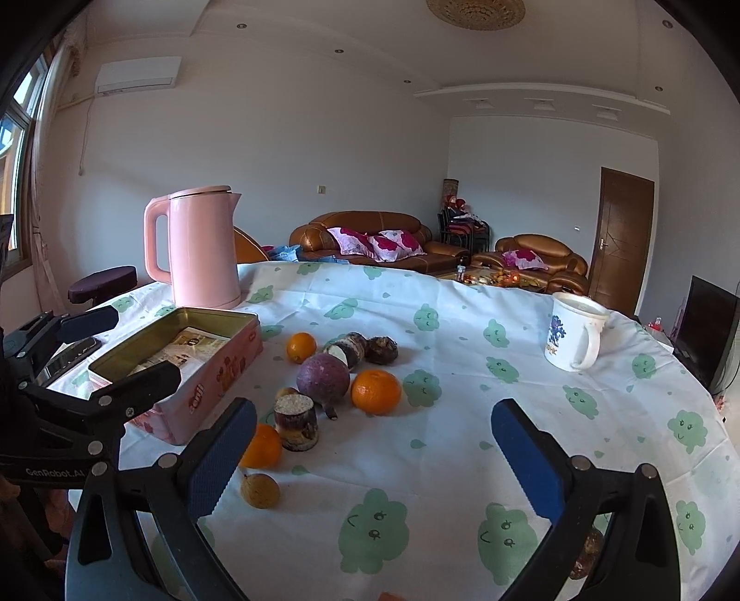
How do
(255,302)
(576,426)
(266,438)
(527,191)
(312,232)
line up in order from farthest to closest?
(527,191) → (312,232) → (255,302) → (576,426) → (266,438)

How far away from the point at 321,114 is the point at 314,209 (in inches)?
45.09

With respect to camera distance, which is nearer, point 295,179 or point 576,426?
point 576,426

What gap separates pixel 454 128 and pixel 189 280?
5.120 metres

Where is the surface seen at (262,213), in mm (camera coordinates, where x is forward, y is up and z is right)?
(2510, 1035, -1098)

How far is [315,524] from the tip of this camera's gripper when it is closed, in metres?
0.109

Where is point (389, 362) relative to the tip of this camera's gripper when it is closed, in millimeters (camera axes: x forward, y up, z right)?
(215, -18, 19)

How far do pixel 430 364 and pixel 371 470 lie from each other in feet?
0.587

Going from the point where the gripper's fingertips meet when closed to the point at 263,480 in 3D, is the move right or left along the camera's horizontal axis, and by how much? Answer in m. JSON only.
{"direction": "left", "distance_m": 0.075}

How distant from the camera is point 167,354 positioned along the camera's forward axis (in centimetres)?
31.4

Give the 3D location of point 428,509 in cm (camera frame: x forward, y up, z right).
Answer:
(16.4, -13.4, 3.8)

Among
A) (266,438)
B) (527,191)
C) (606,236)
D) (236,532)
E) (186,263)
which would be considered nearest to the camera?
(236,532)

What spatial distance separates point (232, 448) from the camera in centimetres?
8.4

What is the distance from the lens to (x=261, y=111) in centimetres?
207.2

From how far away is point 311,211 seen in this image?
289.5 centimetres

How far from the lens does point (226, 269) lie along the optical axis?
46.2 cm

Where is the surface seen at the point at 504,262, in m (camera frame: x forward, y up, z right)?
(3.195, 0.692, 1.618)

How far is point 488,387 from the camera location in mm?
305

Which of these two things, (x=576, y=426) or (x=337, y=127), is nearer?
(x=576, y=426)

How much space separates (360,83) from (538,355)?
12.431 ft

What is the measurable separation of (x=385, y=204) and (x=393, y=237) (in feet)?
2.702

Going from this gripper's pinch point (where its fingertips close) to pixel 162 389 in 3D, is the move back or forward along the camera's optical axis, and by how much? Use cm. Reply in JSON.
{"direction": "back", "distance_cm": 2.2}

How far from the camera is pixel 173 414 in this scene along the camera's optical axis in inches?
7.18

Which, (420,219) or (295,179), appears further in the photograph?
(420,219)

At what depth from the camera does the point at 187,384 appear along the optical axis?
0.669ft

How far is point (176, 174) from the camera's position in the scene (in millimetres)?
1773

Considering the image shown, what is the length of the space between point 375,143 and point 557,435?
148.79 inches
